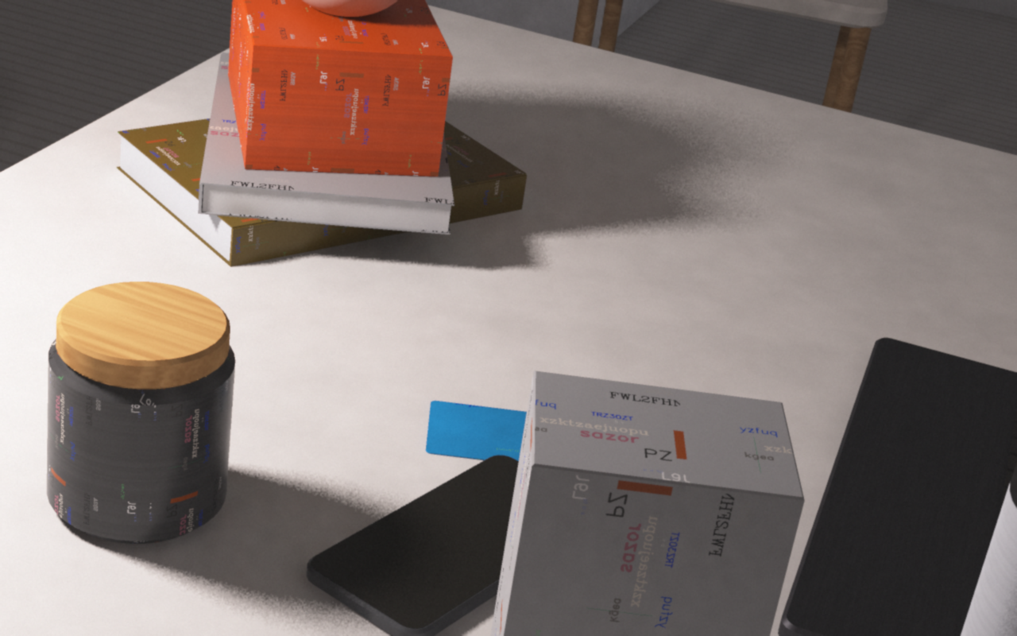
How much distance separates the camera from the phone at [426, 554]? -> 33 inches.
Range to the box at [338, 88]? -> 42 inches.
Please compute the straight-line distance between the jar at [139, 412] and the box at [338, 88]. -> 14 inches.
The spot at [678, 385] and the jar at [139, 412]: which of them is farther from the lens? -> The spot at [678, 385].
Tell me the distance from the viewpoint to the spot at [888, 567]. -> 34 inches.
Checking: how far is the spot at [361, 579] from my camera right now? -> 32 inches.
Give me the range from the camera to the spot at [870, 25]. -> 94 inches.
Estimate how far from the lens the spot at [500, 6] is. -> 137 inches.
